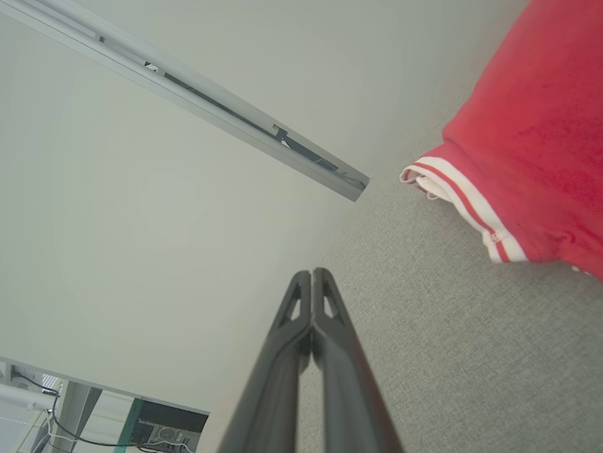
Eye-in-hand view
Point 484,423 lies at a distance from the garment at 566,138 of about 17 centimeters.
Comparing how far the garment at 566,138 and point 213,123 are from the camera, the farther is point 213,123.
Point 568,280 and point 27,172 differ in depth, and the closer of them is point 568,280.
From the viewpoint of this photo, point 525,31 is 21 centimeters away.
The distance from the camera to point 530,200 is 18 centimeters.
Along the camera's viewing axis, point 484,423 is 16 centimeters out.
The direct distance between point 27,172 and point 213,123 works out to 45 centimeters.
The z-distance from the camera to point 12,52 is 62 centimeters.
